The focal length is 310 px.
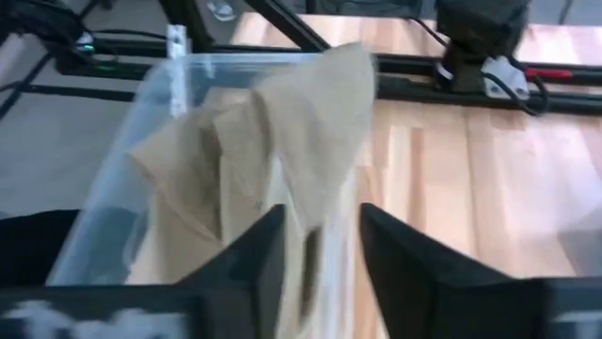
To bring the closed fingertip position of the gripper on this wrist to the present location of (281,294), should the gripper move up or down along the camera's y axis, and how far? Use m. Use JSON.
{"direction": "down", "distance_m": 0.019}

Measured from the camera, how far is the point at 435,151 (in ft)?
1.299

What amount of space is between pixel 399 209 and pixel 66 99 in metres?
2.133

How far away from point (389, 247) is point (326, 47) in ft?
1.197

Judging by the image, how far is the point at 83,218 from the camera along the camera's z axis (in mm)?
215

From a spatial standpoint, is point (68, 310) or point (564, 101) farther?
point (564, 101)

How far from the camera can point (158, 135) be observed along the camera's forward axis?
25.2cm

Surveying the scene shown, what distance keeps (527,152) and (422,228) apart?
17.7 centimetres

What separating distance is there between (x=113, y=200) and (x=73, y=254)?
0.145 feet

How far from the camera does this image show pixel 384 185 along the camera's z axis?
377 millimetres

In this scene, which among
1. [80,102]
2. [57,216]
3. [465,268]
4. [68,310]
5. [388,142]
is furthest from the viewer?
[80,102]

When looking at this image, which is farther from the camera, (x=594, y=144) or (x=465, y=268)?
(x=594, y=144)

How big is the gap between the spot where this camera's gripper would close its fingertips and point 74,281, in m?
0.189

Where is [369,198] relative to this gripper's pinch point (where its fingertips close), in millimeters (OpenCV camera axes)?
(74, 17, 261)

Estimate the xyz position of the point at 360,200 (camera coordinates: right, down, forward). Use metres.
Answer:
(0.074, 0.037, 0.369)

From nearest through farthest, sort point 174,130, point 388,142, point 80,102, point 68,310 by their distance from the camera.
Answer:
point 68,310 < point 174,130 < point 388,142 < point 80,102

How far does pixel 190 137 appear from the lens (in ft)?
0.848

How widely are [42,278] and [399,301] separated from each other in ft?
2.640

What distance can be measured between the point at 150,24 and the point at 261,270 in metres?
2.514

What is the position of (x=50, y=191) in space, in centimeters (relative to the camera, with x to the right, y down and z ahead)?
(-120.5, 10.9, 146.6)

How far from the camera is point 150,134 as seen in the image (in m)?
0.259

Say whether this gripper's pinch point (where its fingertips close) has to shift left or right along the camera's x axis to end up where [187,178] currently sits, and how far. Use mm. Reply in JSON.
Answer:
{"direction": "left", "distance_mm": 104}

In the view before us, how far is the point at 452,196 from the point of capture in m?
0.362

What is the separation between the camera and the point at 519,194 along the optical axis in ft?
1.168

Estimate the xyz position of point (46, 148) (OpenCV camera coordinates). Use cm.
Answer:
(-134.6, -11.0, 161.4)

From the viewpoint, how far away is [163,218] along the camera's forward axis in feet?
0.855

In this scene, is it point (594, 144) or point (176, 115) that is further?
point (594, 144)
